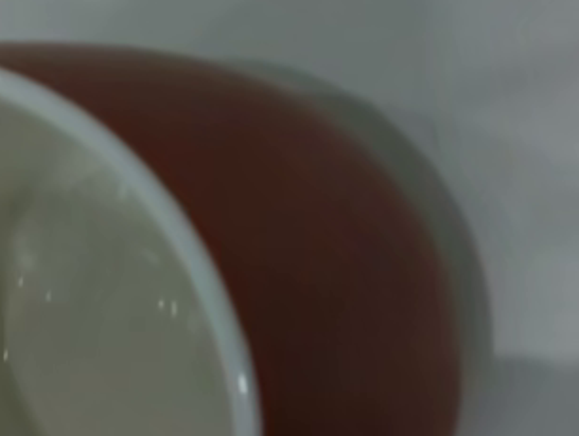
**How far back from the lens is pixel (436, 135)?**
16.9 cm.

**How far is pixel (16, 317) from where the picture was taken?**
18.8 cm.

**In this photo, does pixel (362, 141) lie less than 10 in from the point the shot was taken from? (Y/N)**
Y.

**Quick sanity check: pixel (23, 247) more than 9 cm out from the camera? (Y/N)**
Y.

